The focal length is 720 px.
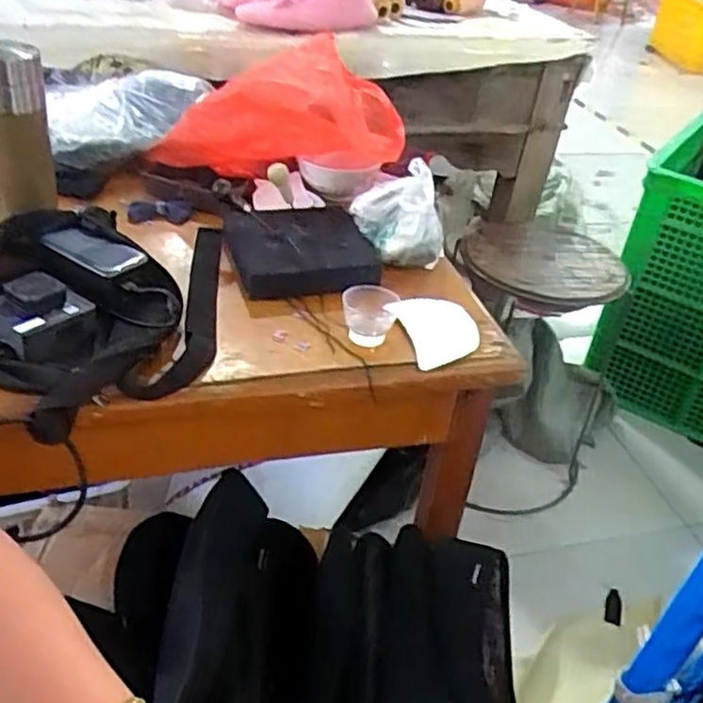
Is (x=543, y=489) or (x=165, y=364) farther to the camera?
(x=543, y=489)

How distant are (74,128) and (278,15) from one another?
15.42 inches

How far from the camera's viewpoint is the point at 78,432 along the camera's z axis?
2.051ft

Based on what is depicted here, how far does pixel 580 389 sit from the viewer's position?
155.8 cm

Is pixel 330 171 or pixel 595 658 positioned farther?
pixel 595 658

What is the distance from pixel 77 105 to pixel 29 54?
251 millimetres

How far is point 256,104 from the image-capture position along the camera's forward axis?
92.1 cm

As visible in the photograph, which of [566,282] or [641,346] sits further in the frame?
[641,346]

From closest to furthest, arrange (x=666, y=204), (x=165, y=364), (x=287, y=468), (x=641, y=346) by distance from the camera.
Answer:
(x=165, y=364) < (x=287, y=468) < (x=666, y=204) < (x=641, y=346)

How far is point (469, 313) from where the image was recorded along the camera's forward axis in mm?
768

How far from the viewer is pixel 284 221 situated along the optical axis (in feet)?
2.791

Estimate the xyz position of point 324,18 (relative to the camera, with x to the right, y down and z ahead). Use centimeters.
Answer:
(-4.4, -54.7, 118.9)

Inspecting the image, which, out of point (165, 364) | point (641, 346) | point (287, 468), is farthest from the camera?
point (641, 346)

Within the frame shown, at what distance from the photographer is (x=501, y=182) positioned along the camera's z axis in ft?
4.803

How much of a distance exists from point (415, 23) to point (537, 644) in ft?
3.465

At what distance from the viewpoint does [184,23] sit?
3.841 ft

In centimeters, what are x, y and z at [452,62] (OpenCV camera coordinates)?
(17.7, -50.4, 126.4)

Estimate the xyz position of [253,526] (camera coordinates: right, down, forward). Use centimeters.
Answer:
(-10.3, 18.4, 76.2)

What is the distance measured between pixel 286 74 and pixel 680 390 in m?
1.076

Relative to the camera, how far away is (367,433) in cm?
73.9

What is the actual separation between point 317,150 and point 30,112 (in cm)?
33.5

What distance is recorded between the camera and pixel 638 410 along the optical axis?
1591 millimetres

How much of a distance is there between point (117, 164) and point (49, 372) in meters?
0.433
